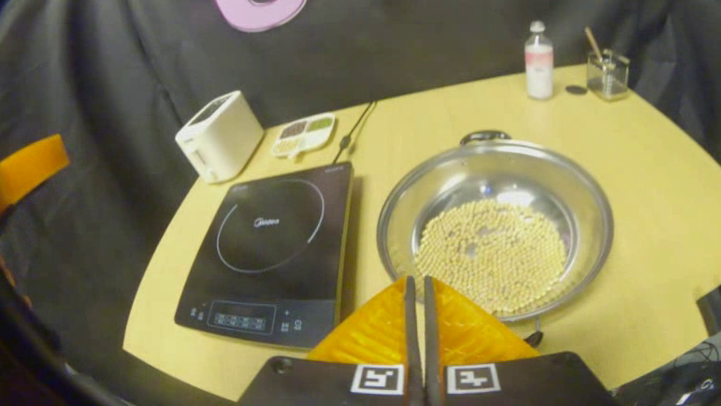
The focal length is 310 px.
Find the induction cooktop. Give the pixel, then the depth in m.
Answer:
[270, 240], 0.421 m

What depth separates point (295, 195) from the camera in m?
0.48

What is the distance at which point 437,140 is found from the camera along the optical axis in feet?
1.88

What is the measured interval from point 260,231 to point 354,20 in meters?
0.55

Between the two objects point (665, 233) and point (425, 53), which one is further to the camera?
point (425, 53)

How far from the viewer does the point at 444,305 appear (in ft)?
0.38

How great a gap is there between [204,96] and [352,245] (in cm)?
63.8

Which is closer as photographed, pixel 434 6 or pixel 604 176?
pixel 604 176

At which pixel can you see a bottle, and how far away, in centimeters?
[538, 61], 47.1 centimeters

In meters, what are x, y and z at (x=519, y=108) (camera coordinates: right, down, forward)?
(0.344, -0.227, 0.557)

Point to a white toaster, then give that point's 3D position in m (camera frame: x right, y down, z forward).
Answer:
[220,134], at (-0.330, -0.163, 0.624)

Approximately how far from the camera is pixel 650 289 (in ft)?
0.71

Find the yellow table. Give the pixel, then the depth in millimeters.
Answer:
[657,190], 290 millimeters

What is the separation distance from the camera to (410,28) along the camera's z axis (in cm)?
57.7

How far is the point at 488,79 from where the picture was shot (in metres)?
0.68

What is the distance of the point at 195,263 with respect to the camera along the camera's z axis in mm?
426

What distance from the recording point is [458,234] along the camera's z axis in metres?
0.39

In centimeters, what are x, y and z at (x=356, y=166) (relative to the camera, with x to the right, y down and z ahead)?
(-0.8, -8.0, 59.2)

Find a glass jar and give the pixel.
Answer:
[607, 74]

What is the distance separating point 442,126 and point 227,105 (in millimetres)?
514

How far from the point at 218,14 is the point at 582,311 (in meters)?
0.94

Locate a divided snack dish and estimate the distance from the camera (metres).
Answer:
(303, 134), 0.725 metres

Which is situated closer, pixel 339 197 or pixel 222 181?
pixel 339 197
